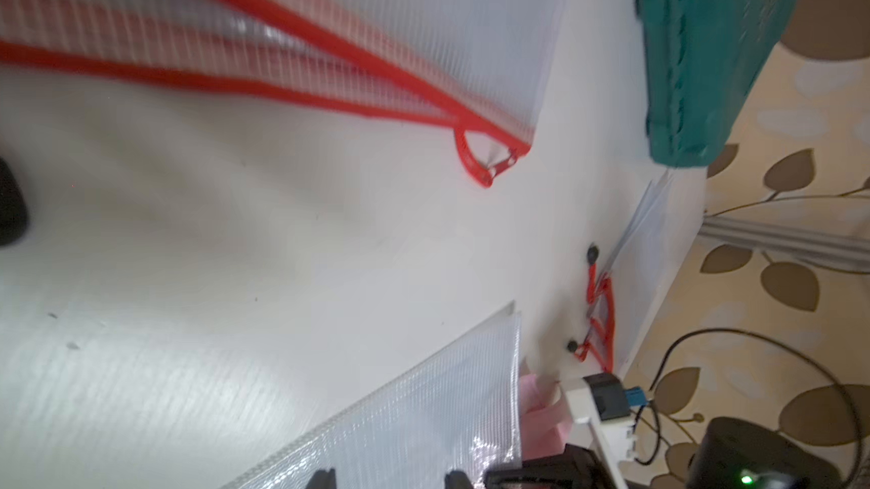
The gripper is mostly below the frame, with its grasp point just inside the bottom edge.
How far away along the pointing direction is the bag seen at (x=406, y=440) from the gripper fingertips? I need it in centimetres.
Something like 11.3 centimetres.
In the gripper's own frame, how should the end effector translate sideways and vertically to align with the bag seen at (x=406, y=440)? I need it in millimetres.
Go 11 millimetres right and 111 millimetres down.
